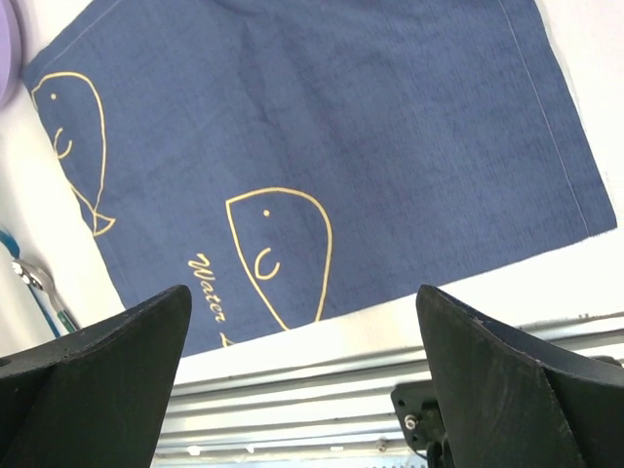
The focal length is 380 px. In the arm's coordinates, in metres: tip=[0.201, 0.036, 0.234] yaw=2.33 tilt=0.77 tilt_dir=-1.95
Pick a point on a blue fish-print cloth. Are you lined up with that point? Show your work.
Blue fish-print cloth: pixel (322, 127)
Where the gripper would land if it went straight down: (396, 216)
Error right in the picture: about -0.071 m
Error up in the picture: about 0.080 m
Picture right, in the arm's axes = (cos(yaw), sin(yaw)) = (cos(2.33), sin(2.33)) = (-0.688, 0.725)
Picture up, in the arm's axes = (-sin(yaw), cos(yaw)) = (-0.725, -0.688)
Move = error right * picture right + error up * picture up = -0.071 * (-0.688, 0.725) + 0.080 * (-0.725, -0.688) = (-0.009, -0.107) m
New position = tip + move = (0.201, 0.036) + (-0.009, -0.107) = (0.192, -0.071) m
Distance to move = sqrt((-0.009)^2 + (-0.107)^2) = 0.107 m
Lined up (within 0.02 m)? 0.107 >= 0.02, so no
